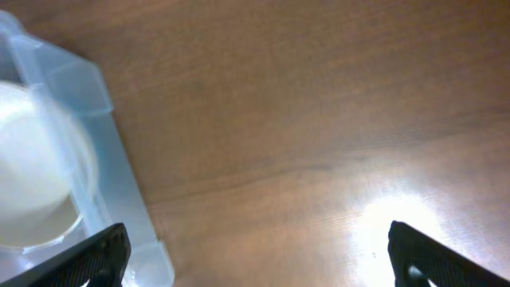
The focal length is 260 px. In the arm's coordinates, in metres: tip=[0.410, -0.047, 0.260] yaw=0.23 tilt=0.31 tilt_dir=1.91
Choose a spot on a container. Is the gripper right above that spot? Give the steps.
Container: at (76, 86)
Where the gripper would land: (260, 145)
Error right in the image ≈ -0.236 m
Error up in the image ≈ 0.077 m
Image right, in the arm's axes = (cos(yaw), sin(yaw)) = (cos(0.23), sin(0.23)) = (0.974, 0.228)
Image up, in the arm's axes = (-sin(yaw), cos(yaw)) = (-0.228, 0.974)
Move = error right · image right + error up · image up = -0.236 · (0.974, 0.228) + 0.077 · (-0.228, 0.974) = (-0.247, 0.021) m
Target = tip + move = (0.410, -0.047) + (-0.247, 0.021) = (0.163, -0.026) m
Distance to move = √((-0.247)² + 0.021²) = 0.248 m
Lined up (within 0.02 m)? 0.248 ≥ 0.02, so no
